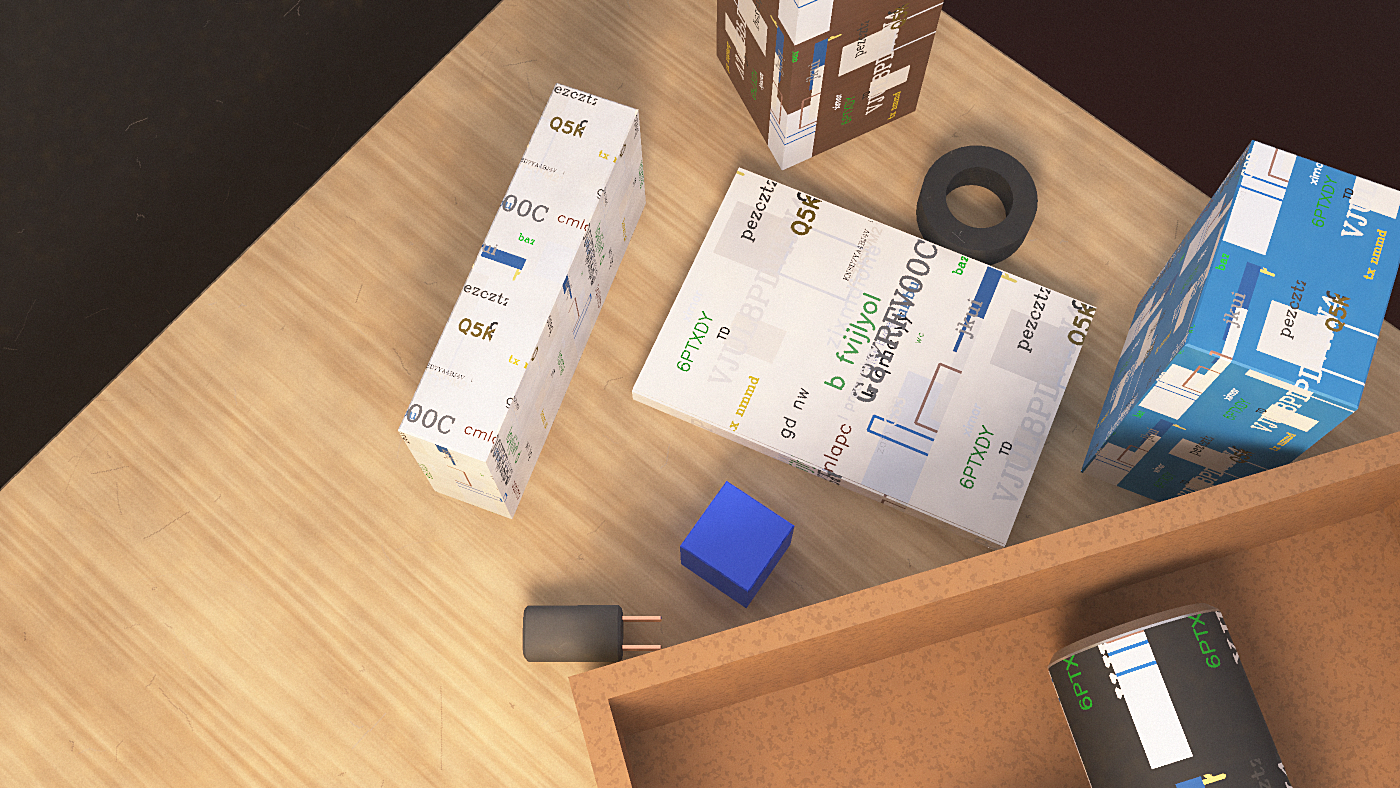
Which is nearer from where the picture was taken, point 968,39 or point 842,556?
point 842,556

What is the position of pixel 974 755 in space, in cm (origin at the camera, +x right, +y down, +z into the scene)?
(11.8, 15.5, 66.8)

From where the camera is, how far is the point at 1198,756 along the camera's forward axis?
1.955ft

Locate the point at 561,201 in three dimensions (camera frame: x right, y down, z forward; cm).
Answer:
(-5.8, -8.1, 65.5)

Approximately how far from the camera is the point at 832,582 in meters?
0.696

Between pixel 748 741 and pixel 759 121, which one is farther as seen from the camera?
pixel 759 121

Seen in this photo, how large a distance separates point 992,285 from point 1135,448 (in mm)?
112

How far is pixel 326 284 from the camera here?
0.744m

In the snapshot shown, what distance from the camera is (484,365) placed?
0.632 m

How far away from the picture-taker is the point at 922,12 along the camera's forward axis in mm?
682

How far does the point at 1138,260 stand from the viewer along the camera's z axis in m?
0.747

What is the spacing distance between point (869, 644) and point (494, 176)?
0.985 ft

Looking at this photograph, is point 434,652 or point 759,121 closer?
point 434,652

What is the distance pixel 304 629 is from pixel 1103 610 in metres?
0.354

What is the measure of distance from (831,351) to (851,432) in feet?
0.132

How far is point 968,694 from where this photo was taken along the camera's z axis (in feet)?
2.221

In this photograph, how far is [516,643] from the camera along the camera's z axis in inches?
27.07
